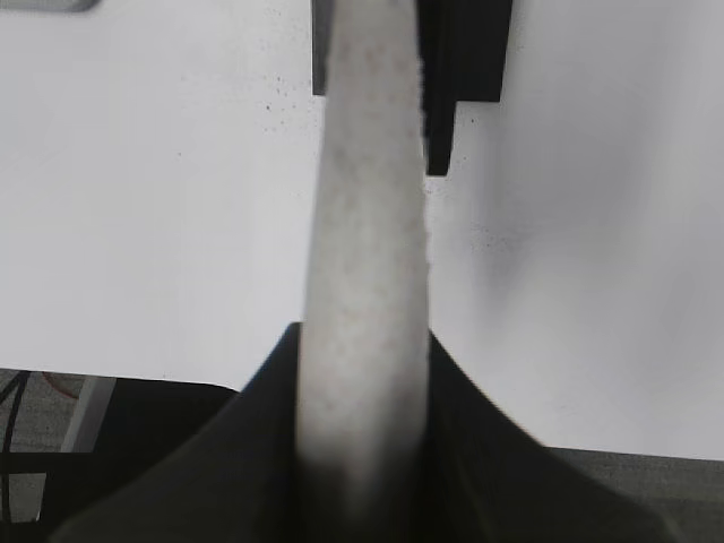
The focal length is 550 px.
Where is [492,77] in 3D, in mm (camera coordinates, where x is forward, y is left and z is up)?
(232, -53, 72)

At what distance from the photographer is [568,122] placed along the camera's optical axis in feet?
0.792

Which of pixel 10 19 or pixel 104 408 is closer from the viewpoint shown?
pixel 10 19

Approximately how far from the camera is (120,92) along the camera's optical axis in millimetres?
251

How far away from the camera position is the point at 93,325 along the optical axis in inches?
12.06

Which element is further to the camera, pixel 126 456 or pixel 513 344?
pixel 126 456

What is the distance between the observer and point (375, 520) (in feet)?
0.289

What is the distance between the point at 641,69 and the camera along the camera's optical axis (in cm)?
23.0

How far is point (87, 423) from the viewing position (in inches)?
24.20

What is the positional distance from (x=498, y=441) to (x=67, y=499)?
0.560m

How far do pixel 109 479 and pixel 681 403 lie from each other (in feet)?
1.583

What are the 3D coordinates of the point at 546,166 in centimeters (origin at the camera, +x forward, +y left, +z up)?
(25.1, -8.2, 3.8)

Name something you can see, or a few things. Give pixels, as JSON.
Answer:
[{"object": "knife handle", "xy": [368, 260]}]

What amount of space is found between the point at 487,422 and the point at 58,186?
261 mm

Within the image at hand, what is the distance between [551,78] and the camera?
23.4 cm

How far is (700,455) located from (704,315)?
94mm

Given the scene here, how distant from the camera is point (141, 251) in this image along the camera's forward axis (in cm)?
28.5

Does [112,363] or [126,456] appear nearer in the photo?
[112,363]
